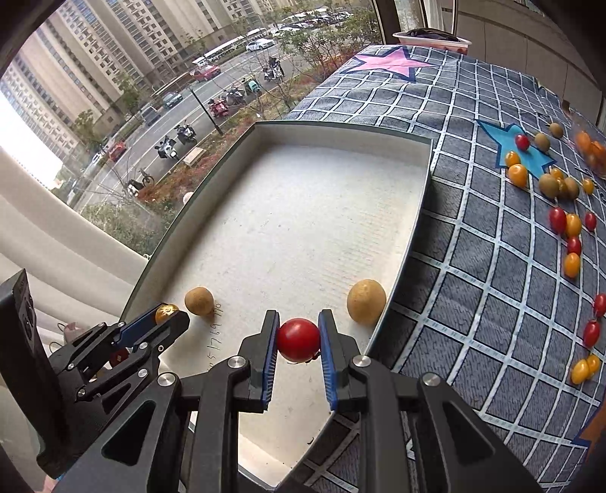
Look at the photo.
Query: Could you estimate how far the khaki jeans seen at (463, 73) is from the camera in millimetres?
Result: I don't see any khaki jeans in this image.
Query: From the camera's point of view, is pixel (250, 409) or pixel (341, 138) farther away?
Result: Pixel (341, 138).
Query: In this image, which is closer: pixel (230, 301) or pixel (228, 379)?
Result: Pixel (228, 379).
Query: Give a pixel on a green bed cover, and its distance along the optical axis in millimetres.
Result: I'd need a view that shows the green bed cover, and this one doesn't.
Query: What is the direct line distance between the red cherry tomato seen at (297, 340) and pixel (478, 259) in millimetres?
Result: 148 mm.
